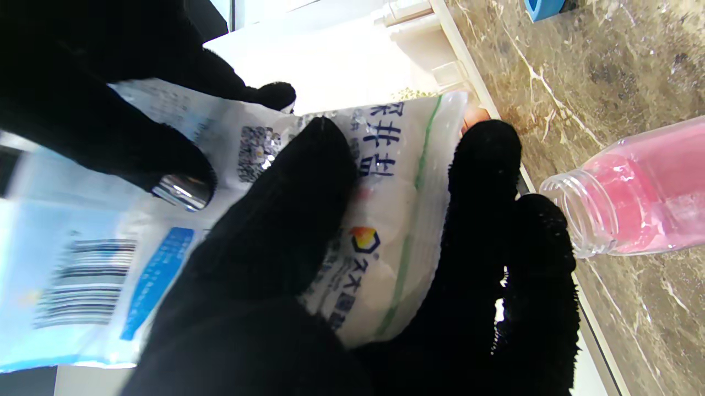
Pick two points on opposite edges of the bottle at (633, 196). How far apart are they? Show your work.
Actual size ≈ 5.7 cm
Endpoints: (618, 141), (650, 253)
Size in pixels = sqrt((650 - 618)^2 + (253 - 141)^2) = 116 px
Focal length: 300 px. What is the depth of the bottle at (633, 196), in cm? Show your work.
Distance = focal length * actual size / size in pixels = 300 * 5.7 / 116 = 14.7 cm
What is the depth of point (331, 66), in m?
0.831
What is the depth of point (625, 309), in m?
0.350
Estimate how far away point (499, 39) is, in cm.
45.8
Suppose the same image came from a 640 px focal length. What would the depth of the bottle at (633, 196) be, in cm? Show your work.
Distance = focal length * actual size / size in pixels = 640 * 5.7 / 116 = 31.4 cm
